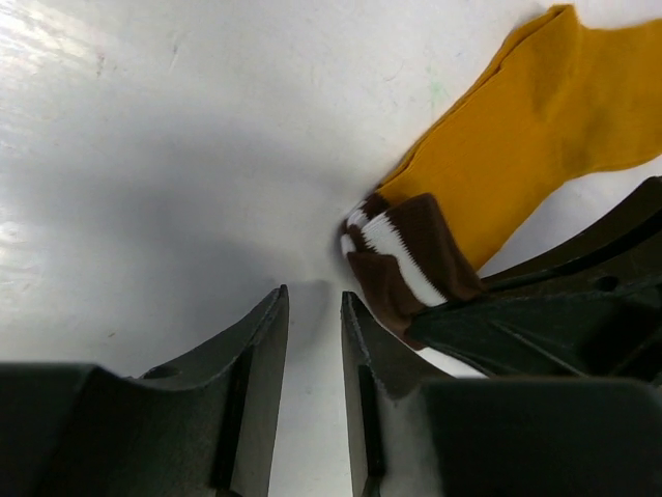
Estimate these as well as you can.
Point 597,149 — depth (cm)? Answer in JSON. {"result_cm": 24.1}
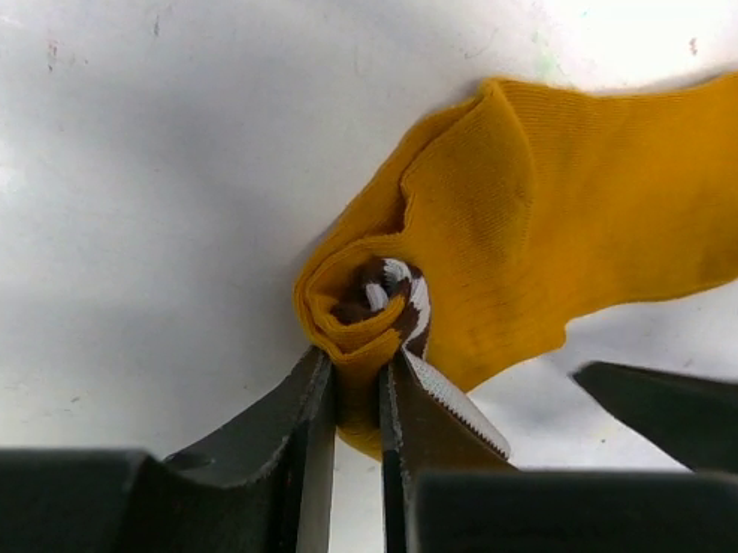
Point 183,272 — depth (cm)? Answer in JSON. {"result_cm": 14.6}
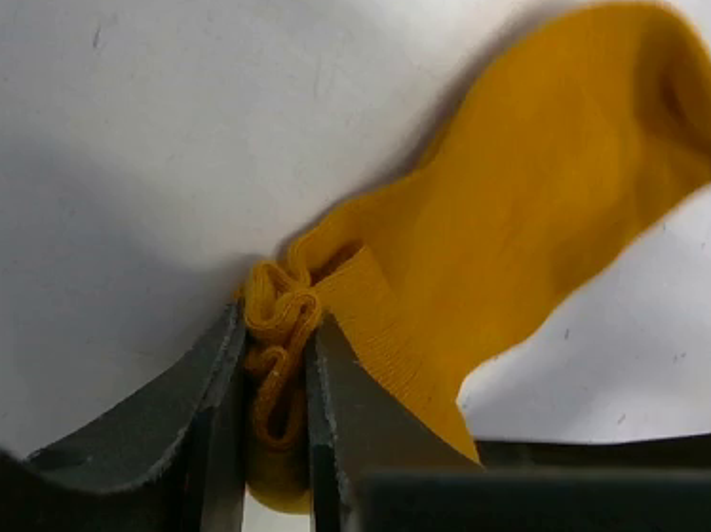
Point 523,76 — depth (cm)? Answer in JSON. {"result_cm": 17.8}
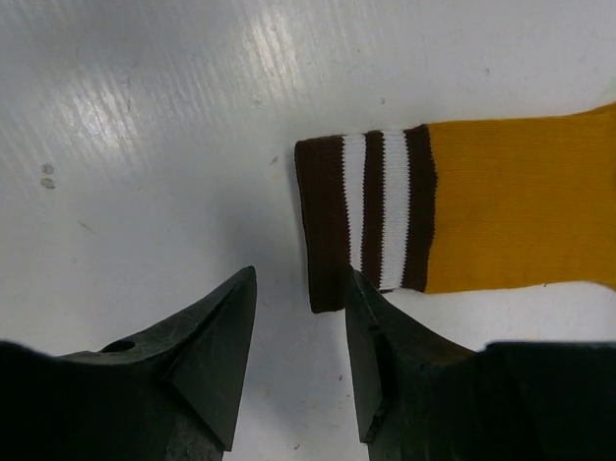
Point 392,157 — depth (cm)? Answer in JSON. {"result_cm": 16.4}
